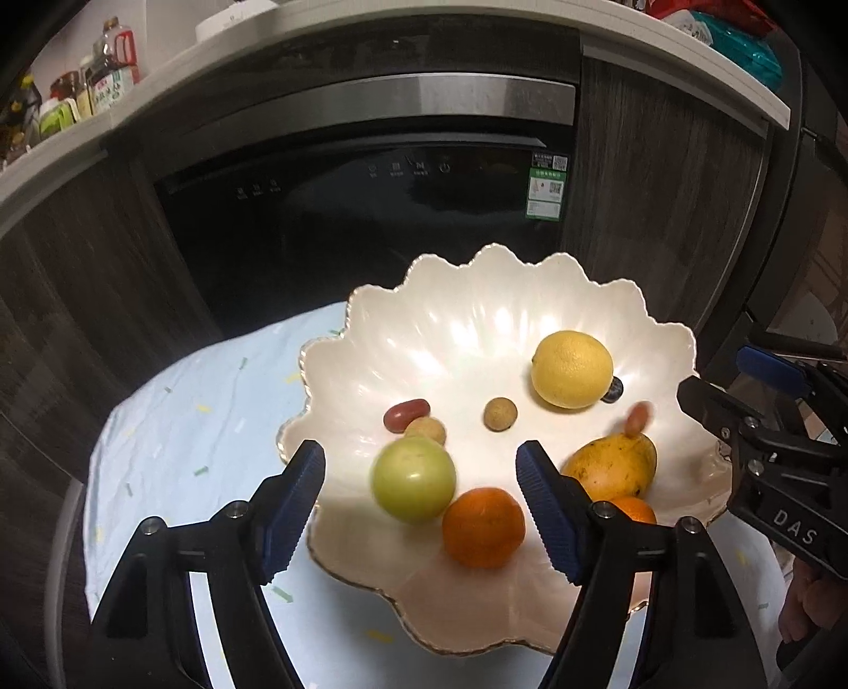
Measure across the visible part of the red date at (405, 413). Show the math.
Physical size ≈ 3.3 cm
Edge pixels: (385, 427), (425, 400)
Size in pixels = √((425 - 385)² + (427 - 400)²) = 48 px
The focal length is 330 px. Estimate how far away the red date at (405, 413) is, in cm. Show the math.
Depth = focal length × physical size / size in pixels = 330 × 3.3 / 48 = 22.7 cm
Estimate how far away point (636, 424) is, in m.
0.177
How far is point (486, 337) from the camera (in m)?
0.266
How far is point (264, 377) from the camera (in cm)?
27.2
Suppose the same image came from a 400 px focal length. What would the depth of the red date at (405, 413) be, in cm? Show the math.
Depth = focal length × physical size / size in pixels = 400 × 3.3 / 48 = 27.5 cm
